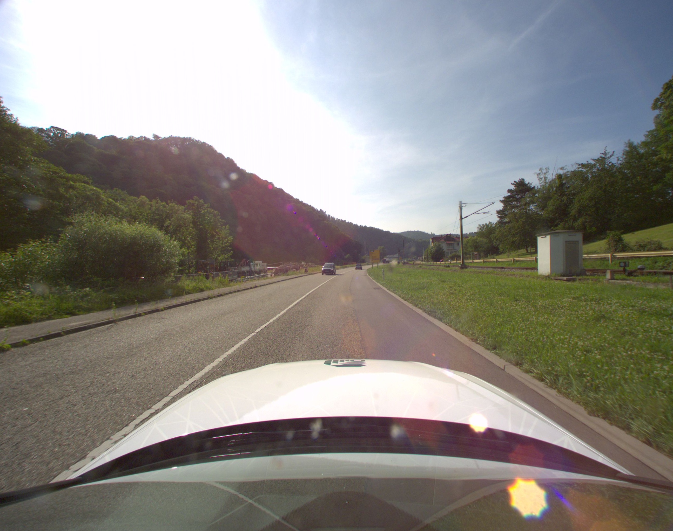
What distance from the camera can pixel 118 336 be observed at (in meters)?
5.55

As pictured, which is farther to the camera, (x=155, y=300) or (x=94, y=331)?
(x=155, y=300)

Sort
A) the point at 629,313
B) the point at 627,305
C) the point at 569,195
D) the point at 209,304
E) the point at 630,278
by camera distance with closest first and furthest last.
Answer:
1. the point at 629,313
2. the point at 627,305
3. the point at 209,304
4. the point at 630,278
5. the point at 569,195

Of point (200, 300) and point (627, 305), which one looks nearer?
point (627, 305)

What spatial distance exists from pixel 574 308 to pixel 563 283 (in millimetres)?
6865

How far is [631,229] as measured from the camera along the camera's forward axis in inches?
1524

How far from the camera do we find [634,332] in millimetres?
4340

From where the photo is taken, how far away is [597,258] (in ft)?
79.6

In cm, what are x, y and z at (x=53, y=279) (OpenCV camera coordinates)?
(-1106, 60, 968)

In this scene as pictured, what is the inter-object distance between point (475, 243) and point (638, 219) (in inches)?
1352

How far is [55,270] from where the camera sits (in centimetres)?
1003

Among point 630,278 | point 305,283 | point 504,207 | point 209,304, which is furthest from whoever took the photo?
point 504,207

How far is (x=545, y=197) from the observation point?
53.5 meters

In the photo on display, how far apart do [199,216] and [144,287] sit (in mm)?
39308

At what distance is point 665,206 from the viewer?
126 feet

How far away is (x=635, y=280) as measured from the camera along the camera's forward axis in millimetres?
10409

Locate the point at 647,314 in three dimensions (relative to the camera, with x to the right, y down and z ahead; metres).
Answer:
(6.64, 1.08, 5.45)

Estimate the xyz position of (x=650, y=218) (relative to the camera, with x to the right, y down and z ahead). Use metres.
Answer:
(46.48, -6.80, 37.88)

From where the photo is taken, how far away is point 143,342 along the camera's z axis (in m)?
5.05

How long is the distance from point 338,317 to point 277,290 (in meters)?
9.00

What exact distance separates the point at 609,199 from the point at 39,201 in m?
67.9

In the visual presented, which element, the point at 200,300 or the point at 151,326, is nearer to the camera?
the point at 151,326

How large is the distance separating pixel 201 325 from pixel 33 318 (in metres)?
4.32
